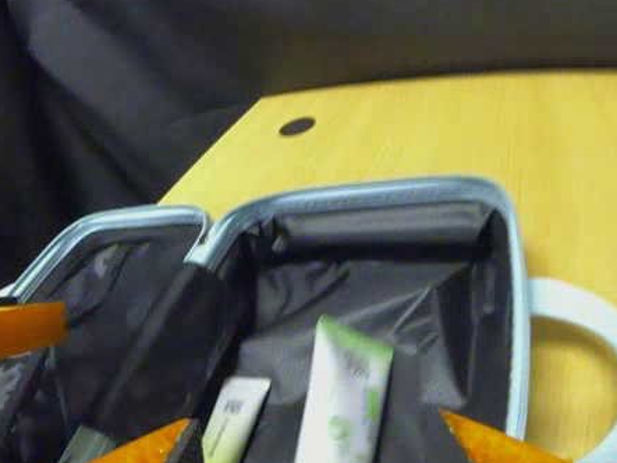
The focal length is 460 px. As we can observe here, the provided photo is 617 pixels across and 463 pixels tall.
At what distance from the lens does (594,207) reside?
1.165ft

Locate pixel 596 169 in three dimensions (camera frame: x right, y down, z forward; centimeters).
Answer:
(29.9, -7.4, 38.9)

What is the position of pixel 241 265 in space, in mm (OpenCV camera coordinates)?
(-61, 35, 400)

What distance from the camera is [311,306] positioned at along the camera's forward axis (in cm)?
38.3

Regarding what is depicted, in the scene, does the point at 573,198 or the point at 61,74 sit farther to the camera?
the point at 61,74

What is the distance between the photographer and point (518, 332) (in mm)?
231

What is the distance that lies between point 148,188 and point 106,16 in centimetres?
45.7

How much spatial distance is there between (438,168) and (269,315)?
254mm

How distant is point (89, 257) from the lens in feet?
1.640

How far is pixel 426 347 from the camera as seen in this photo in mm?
300

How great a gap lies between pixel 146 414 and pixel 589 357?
1.062ft

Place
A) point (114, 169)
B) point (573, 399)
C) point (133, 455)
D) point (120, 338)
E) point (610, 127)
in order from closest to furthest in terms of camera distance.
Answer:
point (133, 455) → point (573, 399) → point (120, 338) → point (610, 127) → point (114, 169)

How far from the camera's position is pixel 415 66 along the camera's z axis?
0.603m

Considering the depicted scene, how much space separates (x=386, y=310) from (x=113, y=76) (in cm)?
73.6

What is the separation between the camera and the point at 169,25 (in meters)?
0.654

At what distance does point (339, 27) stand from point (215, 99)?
11.03 inches

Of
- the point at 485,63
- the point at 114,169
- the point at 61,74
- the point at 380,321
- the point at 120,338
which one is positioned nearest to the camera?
the point at 380,321

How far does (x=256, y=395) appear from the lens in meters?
0.321

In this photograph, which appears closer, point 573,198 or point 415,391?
point 415,391

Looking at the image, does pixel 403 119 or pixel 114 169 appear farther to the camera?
pixel 114 169

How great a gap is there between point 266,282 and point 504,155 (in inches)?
11.77

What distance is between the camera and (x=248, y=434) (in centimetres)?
29.6

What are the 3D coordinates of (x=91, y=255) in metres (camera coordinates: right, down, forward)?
(-0.267, 0.033, 0.501)
